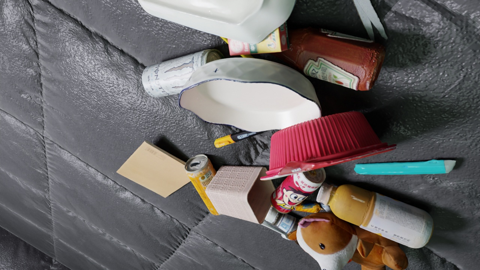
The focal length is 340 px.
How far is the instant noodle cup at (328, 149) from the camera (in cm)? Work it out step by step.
Edges: (260, 178), (396, 145)
Real size ≈ 20.1 cm
Size in pixels = √((396 - 260)² + (178 - 145)²) = 140 px
Distance = focal length × real size / size in pixels = 340 × 20.1 / 140 = 48.8 cm
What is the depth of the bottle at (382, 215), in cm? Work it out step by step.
Edges: (318, 190), (431, 235)
Real size ≈ 21.3 cm
Size in pixels = √((431 - 318)² + (235 - 190)²) = 122 px
Distance = focal length × real size / size in pixels = 340 × 21.3 / 122 = 59.4 cm
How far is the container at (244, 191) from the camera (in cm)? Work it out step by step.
Edges: (205, 190), (274, 190)
Real size ≈ 14.3 cm
Size in pixels = 274 - 205 = 69 px
Distance = focal length × real size / size in pixels = 340 × 14.3 / 69 = 70.5 cm
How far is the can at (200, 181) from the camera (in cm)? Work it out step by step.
Edges: (190, 158), (219, 214)
Real size ≈ 14.2 cm
Size in pixels = √((219 - 190)² + (214 - 158)²) = 63 px
Distance = focal length × real size / size in pixels = 340 × 14.2 / 63 = 76.6 cm
